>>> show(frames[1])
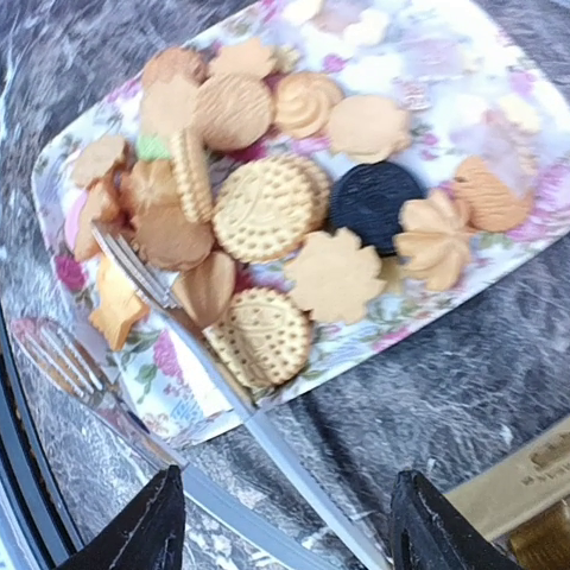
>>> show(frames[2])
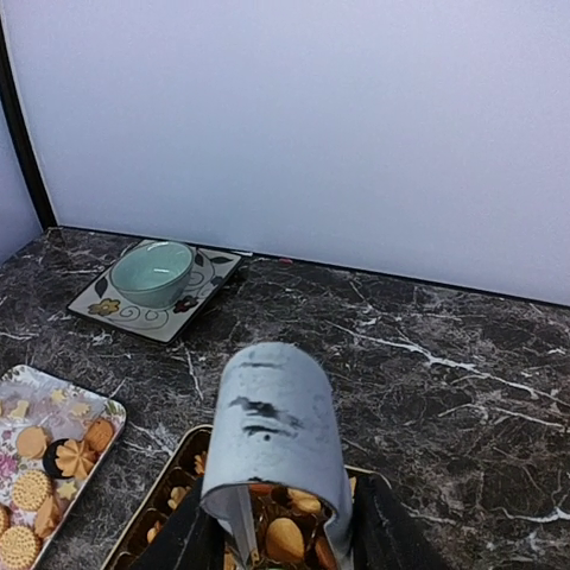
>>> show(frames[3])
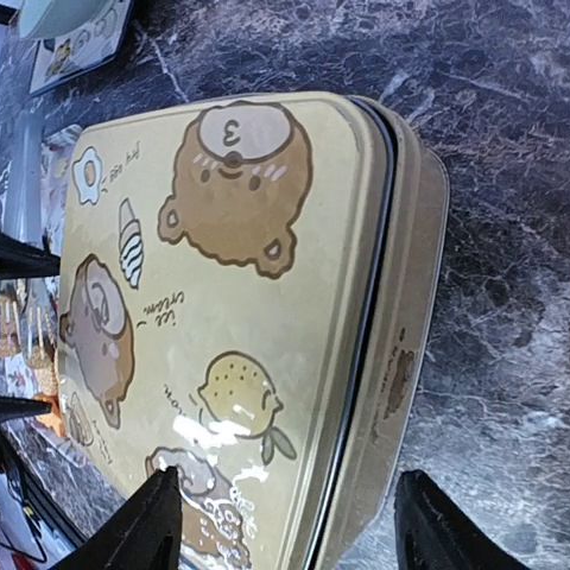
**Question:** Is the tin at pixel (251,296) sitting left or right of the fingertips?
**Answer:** left

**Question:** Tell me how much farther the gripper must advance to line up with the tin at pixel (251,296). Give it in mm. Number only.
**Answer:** 41

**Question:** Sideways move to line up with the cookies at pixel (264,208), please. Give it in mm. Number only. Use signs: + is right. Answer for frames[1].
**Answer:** -11

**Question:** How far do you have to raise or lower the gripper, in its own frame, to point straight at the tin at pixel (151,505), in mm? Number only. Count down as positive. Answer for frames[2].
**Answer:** +190

